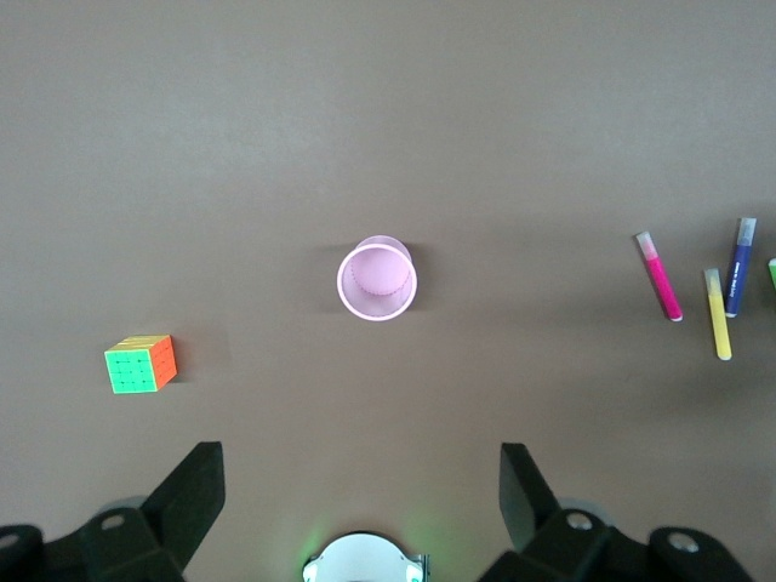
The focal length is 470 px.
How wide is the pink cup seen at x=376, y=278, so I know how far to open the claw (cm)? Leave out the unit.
10
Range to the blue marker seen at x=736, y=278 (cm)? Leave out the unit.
61
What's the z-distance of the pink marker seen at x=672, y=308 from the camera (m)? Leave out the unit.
0.62
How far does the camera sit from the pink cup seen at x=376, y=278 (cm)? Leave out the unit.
62
